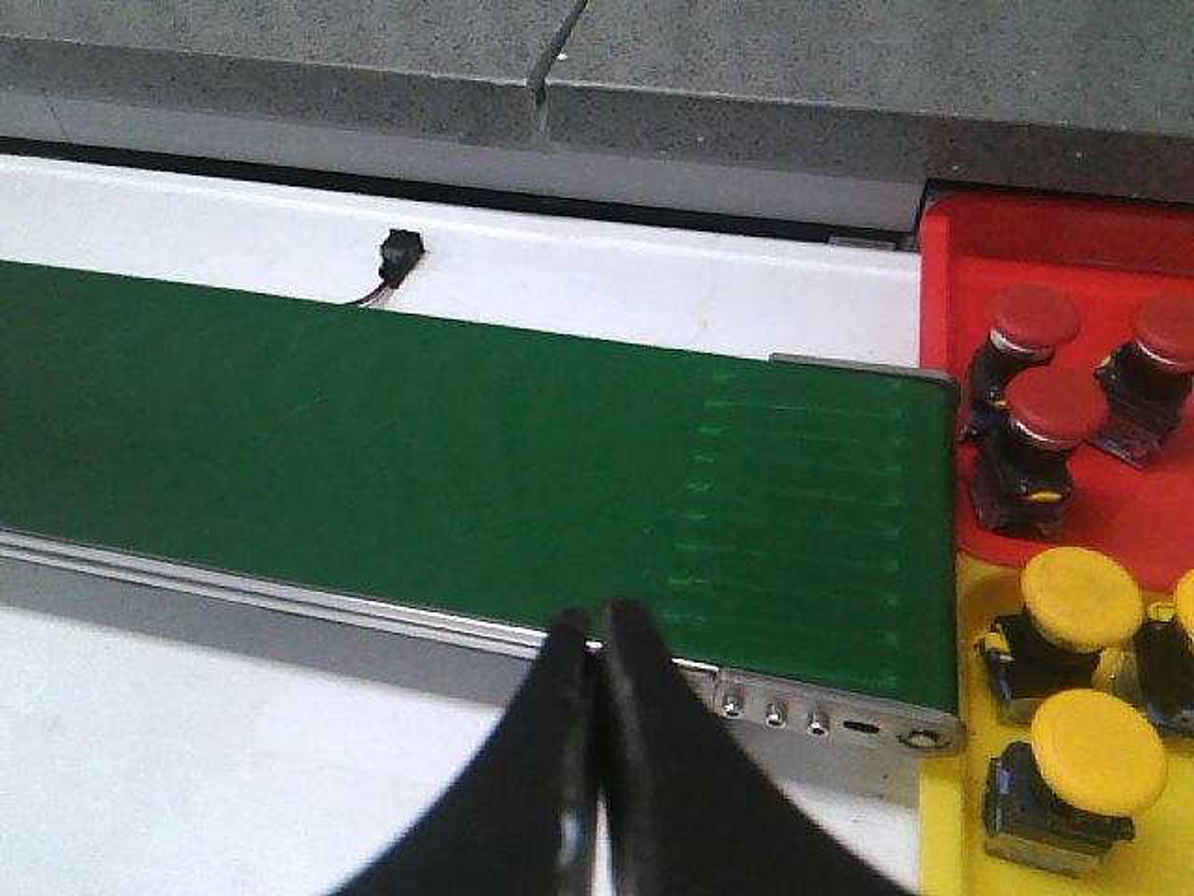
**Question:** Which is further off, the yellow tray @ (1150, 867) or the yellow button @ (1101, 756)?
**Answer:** yellow tray

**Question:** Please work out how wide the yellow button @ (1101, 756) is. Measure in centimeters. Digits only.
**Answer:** 3.7

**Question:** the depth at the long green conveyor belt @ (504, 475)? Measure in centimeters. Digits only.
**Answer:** 37.0

